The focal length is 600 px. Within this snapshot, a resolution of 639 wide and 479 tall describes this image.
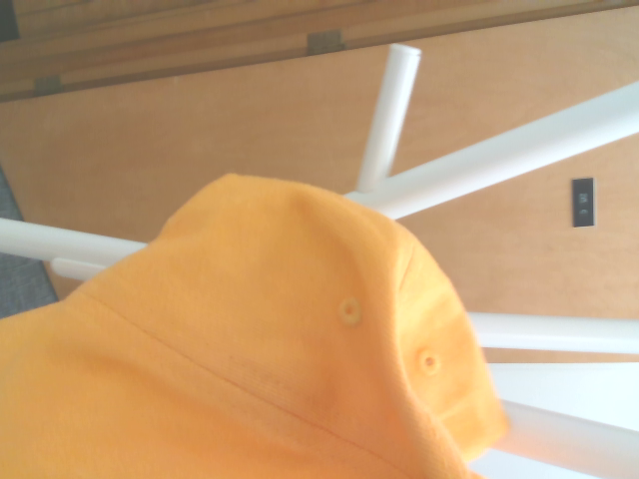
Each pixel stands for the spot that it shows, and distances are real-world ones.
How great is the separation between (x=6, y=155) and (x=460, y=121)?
4.126ft

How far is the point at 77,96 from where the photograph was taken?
5.316 ft

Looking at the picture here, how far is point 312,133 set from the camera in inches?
60.64

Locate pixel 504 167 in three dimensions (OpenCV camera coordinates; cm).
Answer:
(7.5, -2.7, 24.7)

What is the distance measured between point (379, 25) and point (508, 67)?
0.320m

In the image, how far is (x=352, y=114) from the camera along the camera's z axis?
1.508 metres

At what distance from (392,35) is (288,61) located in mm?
261

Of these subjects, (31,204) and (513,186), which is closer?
(513,186)

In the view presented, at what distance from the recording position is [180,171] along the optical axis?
5.341 feet

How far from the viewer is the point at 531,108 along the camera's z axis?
1.439 m

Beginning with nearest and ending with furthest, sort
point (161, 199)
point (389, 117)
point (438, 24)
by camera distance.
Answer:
point (389, 117)
point (438, 24)
point (161, 199)

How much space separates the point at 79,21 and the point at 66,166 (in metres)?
0.389

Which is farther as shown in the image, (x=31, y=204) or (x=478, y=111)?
(x=31, y=204)

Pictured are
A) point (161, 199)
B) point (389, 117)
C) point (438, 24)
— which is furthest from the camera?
point (161, 199)

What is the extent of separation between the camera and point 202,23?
1546mm

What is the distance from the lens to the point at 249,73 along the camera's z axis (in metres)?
1.519

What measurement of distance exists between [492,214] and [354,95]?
0.466 meters

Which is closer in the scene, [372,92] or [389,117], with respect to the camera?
[389,117]

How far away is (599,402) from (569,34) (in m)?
1.017

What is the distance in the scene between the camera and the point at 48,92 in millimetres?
1683

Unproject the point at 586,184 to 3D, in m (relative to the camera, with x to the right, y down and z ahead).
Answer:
(0.650, -0.123, 1.494)

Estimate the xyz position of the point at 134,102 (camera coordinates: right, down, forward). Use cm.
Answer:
(-48.6, -34.4, 158.6)

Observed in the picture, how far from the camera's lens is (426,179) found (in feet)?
0.854
